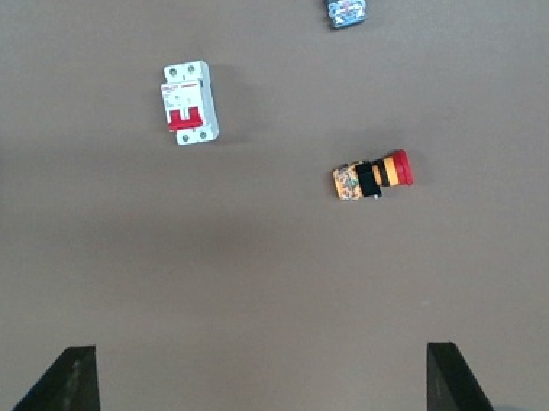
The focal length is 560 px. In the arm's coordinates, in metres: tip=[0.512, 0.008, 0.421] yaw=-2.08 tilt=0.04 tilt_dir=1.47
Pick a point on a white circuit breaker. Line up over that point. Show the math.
White circuit breaker: pixel (187, 89)
Spot straight below the gripper: (300, 152)
Offset right in the image ≈ -0.102 m
Offset up in the image ≈ 0.069 m
Image right, in the arm's axes = (cos(yaw), sin(yaw)) = (cos(-2.08), sin(-2.08)) = (-0.487, -0.873)
Image up, in the arm's axes = (-sin(yaw), cos(yaw)) = (0.873, -0.487)
Move = offset right * image right + offset up * image up = -0.102 * (-0.487, -0.873) + 0.069 * (0.873, -0.487) = (0.110, 0.055) m
Goal = tip + move = (0.512, 0.008) + (0.110, 0.055) = (0.622, 0.063) m
Length of the move = sqrt(0.110^2 + 0.055^2) = 0.123 m
Lined up before moving (within 0.02 m)? 0.123 >= 0.02, so no
